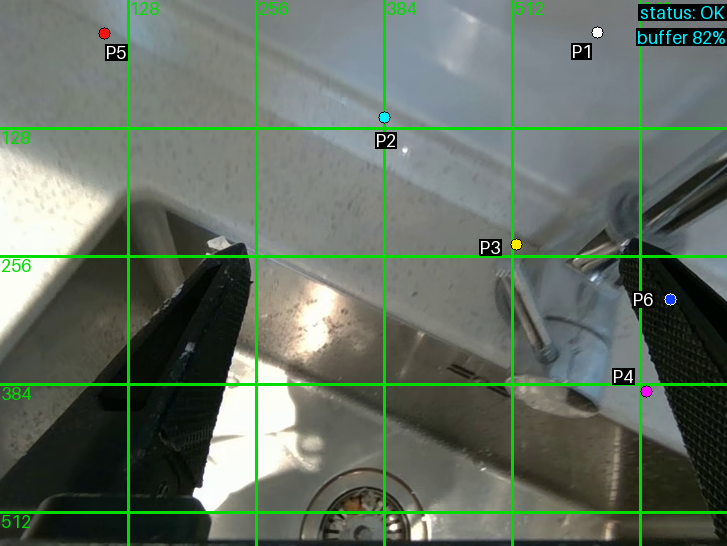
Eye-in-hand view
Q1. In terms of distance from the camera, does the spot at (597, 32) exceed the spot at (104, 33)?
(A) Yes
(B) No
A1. B

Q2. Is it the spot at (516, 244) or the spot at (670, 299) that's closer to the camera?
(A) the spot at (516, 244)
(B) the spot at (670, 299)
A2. B

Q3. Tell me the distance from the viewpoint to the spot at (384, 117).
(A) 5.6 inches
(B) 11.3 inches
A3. B

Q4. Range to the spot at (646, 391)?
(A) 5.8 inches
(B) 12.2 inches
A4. B

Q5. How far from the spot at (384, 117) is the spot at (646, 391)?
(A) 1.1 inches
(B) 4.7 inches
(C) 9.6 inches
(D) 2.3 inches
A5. C

